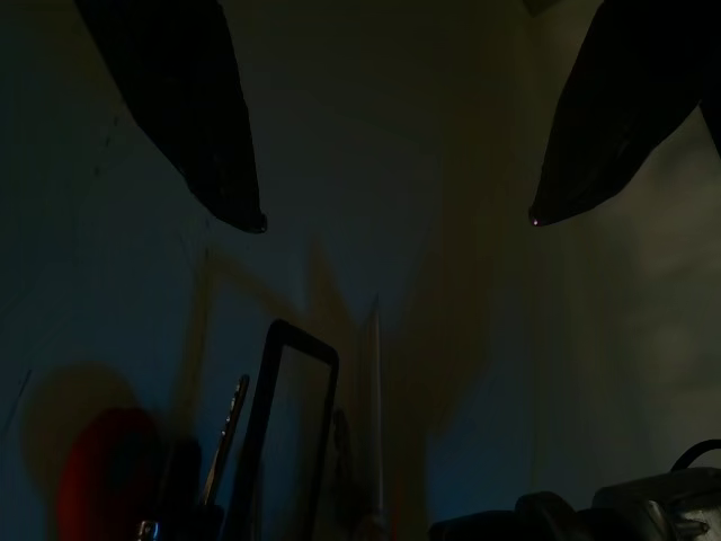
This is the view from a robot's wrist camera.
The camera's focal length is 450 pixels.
How much distance lies between pixel <559, 123> and pixel <554, 211>, point to point?
(A) 0.069m
(B) 0.036m
(C) 0.132m
(D) 0.019m
(D) 0.019m
Camera-to-pixel <559, 123> range?
(A) 0.091m
(B) 0.312m
(C) 0.168m
(A) 0.091m
Is pixel <554, 211> less than 0.05m away from where the picture was taken?
(A) No
(B) Yes
(A) No
the depth at pixel <551, 143>?
(A) 0.058m
(B) 0.096m
(C) 0.035m
(B) 0.096m
